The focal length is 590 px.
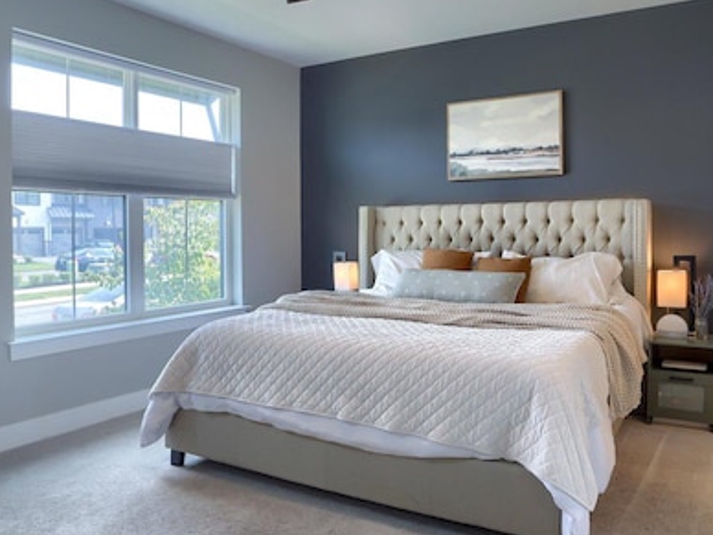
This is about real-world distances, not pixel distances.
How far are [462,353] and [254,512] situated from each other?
114cm

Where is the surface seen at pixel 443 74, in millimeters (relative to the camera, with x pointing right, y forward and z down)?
(713, 4690, -1574)

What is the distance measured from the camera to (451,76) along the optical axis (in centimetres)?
466

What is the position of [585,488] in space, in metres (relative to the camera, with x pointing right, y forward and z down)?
(0.79, 2.08, 0.76)

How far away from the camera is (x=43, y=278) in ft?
12.1

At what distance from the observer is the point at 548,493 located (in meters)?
2.12

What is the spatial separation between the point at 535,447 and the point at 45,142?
319 cm

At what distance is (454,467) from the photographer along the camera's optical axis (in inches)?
91.0

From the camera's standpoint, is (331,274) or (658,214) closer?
(658,214)

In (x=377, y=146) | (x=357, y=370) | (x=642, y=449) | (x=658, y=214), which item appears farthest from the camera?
(x=377, y=146)

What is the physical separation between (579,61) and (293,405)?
3186 millimetres

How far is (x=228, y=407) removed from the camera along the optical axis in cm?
287

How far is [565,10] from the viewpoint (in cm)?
391

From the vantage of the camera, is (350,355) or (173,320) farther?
(173,320)

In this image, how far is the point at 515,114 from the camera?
172 inches

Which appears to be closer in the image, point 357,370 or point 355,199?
point 357,370

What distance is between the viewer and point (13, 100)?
3.45m

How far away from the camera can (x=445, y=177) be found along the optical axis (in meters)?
4.74

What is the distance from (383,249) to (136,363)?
2.03m

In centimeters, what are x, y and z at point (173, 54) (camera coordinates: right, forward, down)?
(-132, 422, -155)

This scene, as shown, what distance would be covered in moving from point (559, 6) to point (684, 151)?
1288mm

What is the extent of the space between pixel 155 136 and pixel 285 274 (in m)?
1.73

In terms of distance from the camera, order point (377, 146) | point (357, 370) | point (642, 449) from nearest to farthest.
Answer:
point (357, 370), point (642, 449), point (377, 146)
